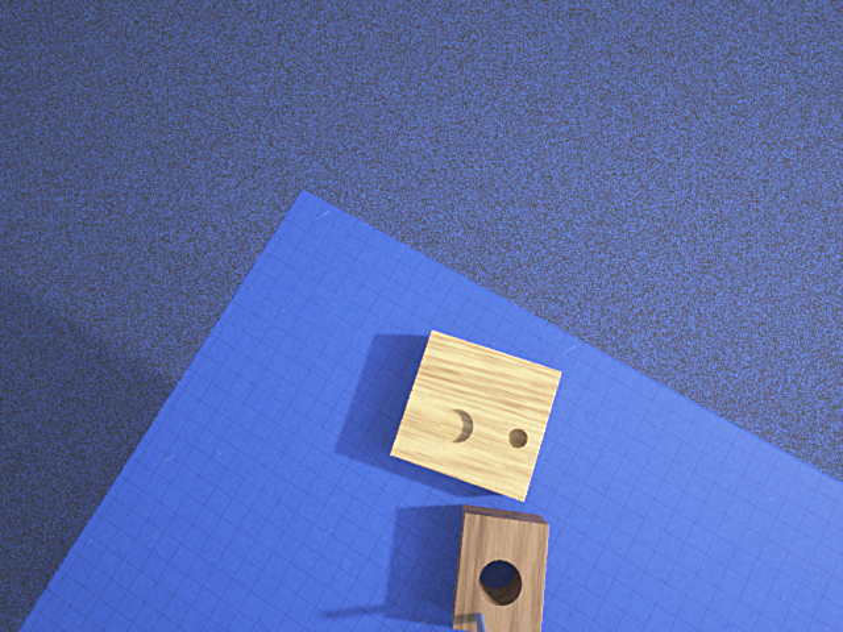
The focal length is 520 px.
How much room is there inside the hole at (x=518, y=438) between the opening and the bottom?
8 millimetres
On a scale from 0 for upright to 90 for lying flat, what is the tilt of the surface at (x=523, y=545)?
90 degrees
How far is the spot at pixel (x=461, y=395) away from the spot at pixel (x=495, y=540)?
99 millimetres
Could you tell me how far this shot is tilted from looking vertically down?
11 degrees
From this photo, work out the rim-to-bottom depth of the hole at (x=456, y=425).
5 millimetres
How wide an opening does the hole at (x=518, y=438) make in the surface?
14 millimetres
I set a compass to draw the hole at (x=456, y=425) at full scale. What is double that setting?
24 millimetres
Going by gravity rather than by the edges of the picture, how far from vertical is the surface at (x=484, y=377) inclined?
90 degrees
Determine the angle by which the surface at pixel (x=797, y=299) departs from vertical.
90 degrees
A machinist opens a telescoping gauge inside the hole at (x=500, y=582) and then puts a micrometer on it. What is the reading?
29 millimetres
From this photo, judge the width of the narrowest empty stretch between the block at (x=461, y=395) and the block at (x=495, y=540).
12 millimetres
